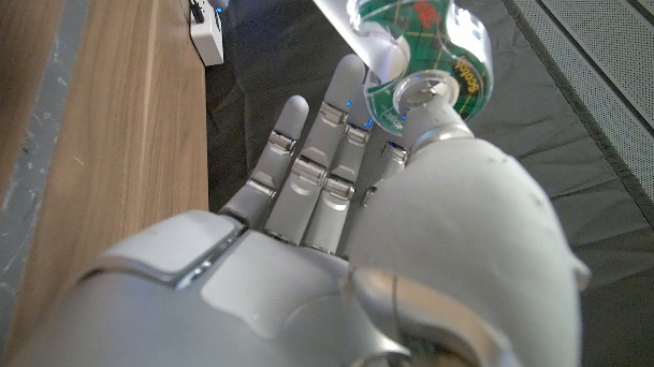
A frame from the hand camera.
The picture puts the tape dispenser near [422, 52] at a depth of 3.4 inches.
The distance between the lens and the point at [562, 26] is 44.6 inches.
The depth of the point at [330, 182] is 4.6 inches.
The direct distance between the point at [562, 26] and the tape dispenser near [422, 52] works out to 64.6 inches.
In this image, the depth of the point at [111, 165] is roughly 9.4 inches.
